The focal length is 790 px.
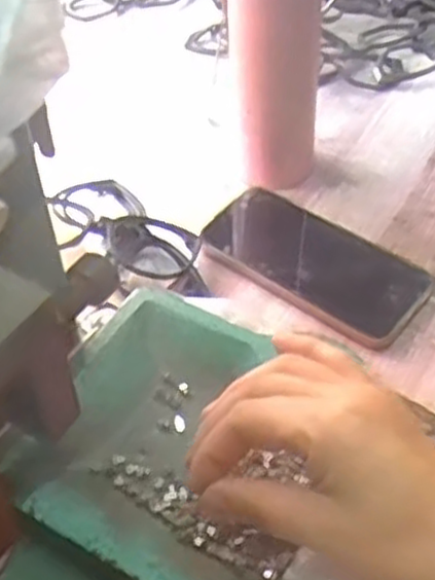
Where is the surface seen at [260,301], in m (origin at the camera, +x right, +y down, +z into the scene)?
(0.030, 0.008, 0.555)

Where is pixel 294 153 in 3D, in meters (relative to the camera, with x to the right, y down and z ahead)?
(0.059, -0.104, 0.602)

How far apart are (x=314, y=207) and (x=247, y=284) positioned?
10.2cm

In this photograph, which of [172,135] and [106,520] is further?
[172,135]

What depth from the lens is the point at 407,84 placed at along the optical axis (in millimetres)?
709

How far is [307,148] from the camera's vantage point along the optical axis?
0.597m

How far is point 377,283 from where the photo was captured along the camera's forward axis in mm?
543

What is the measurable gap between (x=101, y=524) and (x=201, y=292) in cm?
21.0

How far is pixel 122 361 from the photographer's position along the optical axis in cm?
44.6

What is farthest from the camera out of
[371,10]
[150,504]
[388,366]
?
[371,10]

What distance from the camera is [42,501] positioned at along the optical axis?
1.258ft

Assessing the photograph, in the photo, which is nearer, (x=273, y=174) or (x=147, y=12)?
(x=273, y=174)

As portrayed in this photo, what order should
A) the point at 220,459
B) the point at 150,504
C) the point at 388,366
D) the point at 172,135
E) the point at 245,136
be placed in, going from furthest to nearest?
the point at 172,135 → the point at 245,136 → the point at 388,366 → the point at 150,504 → the point at 220,459

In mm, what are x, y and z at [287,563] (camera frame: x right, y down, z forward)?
(31, 122, 364)

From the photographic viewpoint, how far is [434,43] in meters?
0.750

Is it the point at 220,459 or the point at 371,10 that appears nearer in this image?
the point at 220,459

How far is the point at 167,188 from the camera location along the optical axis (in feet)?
2.250

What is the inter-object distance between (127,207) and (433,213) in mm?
236

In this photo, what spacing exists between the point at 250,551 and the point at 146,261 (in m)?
0.251

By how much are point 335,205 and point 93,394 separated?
0.281 m

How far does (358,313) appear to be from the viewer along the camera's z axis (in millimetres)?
536

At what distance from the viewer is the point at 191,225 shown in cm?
68.6

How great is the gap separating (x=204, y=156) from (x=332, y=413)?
0.369 metres
